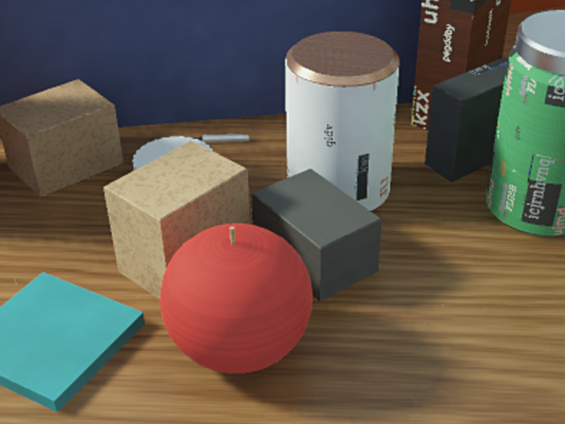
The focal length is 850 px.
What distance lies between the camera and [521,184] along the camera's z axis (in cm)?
54.9

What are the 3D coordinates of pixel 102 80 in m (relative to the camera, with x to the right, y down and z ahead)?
(-0.140, -0.102, 0.669)

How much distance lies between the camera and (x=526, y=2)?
86.5 centimetres

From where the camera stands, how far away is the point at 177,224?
1.617 ft

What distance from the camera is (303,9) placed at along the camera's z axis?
658mm

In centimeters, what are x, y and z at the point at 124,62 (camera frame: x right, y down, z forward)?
(-12.2, -11.5, 66.2)

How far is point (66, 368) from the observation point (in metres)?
0.469

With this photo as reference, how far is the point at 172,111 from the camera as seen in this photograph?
27.29 inches

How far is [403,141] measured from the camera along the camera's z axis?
2.205 feet

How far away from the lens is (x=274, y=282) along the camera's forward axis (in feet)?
1.431

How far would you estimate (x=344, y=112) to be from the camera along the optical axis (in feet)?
1.758
